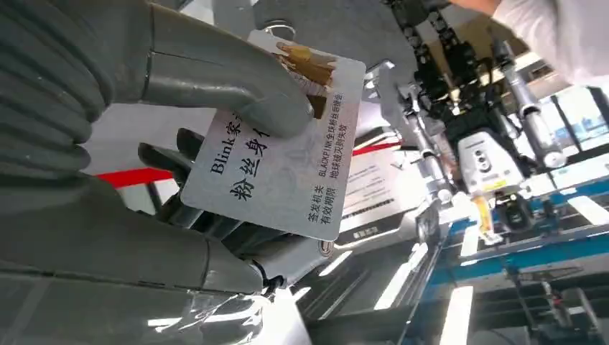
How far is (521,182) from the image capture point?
1646 millimetres

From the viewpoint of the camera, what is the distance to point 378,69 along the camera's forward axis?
3.15 metres

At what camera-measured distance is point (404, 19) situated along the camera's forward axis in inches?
72.40

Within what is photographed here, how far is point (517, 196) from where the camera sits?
5.703ft

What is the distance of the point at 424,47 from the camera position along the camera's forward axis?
1.91 m

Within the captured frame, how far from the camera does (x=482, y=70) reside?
177.3 cm

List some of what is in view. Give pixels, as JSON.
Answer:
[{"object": "white card", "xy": [301, 180]}]

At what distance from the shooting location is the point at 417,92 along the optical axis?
196.3 cm
